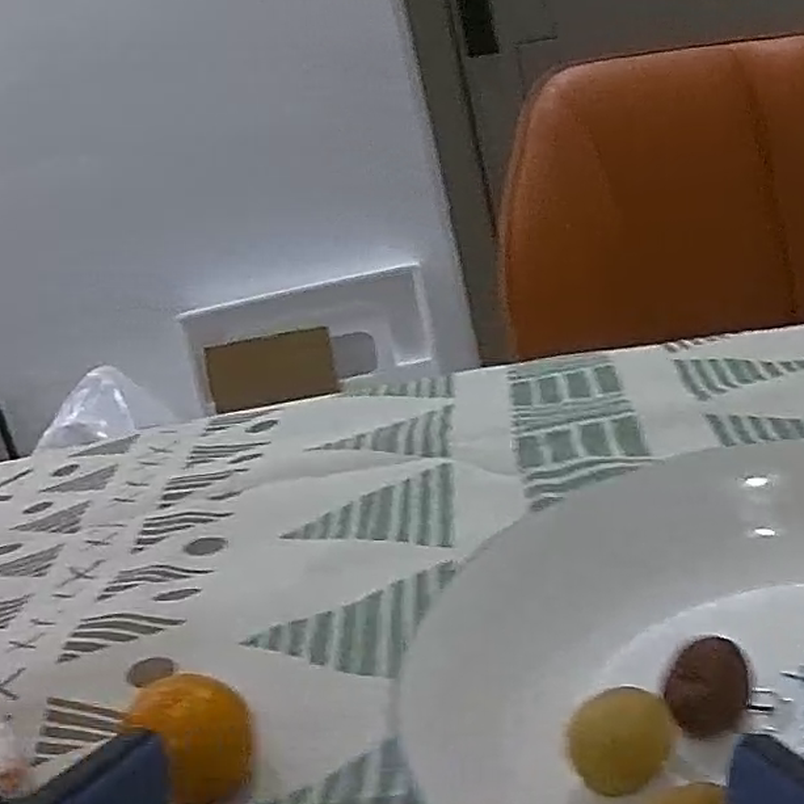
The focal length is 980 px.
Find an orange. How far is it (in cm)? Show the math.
Pixel: (201, 722)
Edge pixels: (161, 679), (236, 791)
Size in the image = sqrt((236 - 161)^2 + (791 - 679)^2) = 135 px
True size: about 3.9 cm
Distance from the camera = focal length * true size / size in the image = 980 * 3.9 / 135 = 28.3 cm
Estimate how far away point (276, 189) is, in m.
1.688
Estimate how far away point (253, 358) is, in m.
1.779
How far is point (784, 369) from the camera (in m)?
0.465
